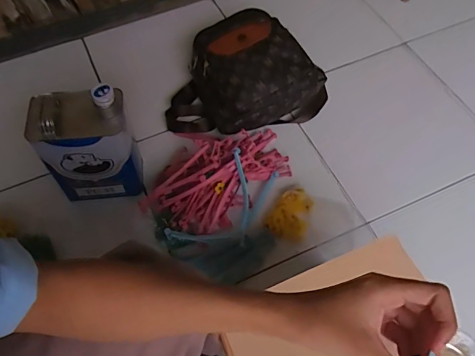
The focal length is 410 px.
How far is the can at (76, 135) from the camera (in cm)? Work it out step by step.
Endpoints: (28, 142), (136, 143)
Actual size ≈ 21.4 cm
Size in pixels = √((136 − 28)² + (143 − 142)²) = 108 px
Distance = focal length × actual size / size in pixels = 410 × 21.4 / 108 = 81.2 cm
